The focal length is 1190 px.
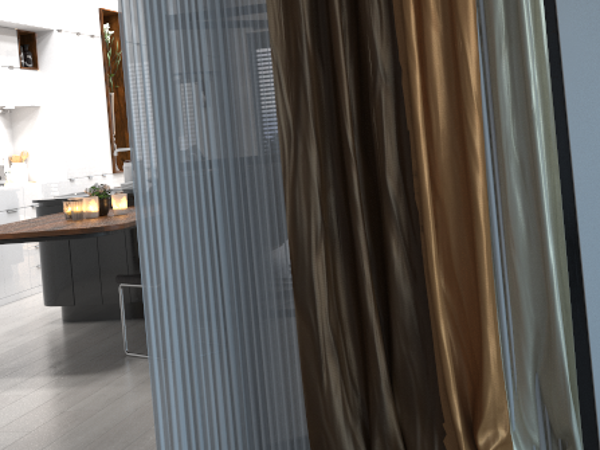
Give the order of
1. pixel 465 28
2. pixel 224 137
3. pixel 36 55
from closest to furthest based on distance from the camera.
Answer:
1. pixel 465 28
2. pixel 224 137
3. pixel 36 55

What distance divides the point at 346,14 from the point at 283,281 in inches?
33.8

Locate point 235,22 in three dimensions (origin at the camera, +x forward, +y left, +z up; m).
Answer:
(3.75, 0.20, 0.64)

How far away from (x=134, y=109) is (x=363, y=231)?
2.84 feet

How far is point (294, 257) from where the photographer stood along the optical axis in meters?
3.60

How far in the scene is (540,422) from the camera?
3.66 m

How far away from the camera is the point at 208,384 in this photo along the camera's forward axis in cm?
389

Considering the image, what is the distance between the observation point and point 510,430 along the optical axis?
3.68 metres

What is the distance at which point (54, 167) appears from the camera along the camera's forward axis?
36.8ft

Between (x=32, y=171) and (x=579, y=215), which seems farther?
(x=32, y=171)

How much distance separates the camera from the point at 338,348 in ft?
11.9

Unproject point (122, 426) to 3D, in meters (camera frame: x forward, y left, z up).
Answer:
(5.15, 0.76, -0.86)

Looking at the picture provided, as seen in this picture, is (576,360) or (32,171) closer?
(576,360)

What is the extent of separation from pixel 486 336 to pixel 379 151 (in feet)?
2.04

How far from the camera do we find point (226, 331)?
386cm

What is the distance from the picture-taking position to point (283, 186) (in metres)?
3.59

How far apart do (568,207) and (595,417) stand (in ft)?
2.17

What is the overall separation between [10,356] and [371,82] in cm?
425

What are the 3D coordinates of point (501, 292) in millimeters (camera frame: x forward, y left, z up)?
(3651, -598, -196)

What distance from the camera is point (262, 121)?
3761 millimetres

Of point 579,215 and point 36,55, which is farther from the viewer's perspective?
point 36,55

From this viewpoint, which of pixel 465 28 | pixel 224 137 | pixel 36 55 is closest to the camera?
pixel 465 28

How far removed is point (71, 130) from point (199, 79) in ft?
25.7
